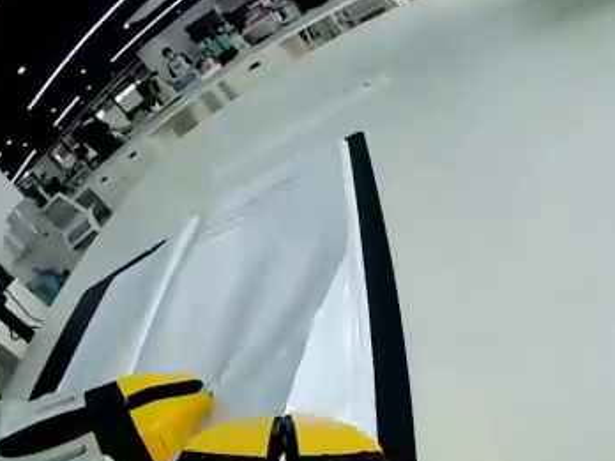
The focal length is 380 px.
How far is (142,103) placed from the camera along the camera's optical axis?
5.198 metres

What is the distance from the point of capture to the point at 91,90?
4.843m

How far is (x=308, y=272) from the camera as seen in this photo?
0.223 m

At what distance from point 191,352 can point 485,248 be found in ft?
0.615

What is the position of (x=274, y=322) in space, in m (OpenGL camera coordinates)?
(-0.018, -0.051, -0.204)

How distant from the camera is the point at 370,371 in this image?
0.154 metres

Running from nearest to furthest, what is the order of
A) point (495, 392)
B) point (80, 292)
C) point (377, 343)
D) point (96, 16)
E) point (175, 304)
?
point (495, 392)
point (377, 343)
point (175, 304)
point (80, 292)
point (96, 16)

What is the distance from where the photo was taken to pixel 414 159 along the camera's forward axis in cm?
27.1

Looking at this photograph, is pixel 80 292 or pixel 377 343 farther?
pixel 80 292

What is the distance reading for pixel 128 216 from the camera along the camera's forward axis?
72.5 centimetres

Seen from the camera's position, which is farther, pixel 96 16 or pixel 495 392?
pixel 96 16

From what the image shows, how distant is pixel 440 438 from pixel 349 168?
0.229m

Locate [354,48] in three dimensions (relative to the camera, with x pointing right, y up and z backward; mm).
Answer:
(101, 370, -692)

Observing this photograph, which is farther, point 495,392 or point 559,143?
point 559,143

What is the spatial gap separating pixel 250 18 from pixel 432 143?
16.389ft

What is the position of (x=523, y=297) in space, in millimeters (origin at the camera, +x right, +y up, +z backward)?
(96, -27, -142)

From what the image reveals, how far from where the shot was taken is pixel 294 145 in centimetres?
44.2

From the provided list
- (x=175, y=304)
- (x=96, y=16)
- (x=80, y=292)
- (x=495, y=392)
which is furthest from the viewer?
(x=96, y=16)

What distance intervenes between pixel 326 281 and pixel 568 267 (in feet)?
0.422

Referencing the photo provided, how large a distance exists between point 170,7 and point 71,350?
21.209 ft

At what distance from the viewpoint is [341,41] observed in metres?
0.837

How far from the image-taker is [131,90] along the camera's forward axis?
5.109m

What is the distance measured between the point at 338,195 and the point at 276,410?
16.7 cm
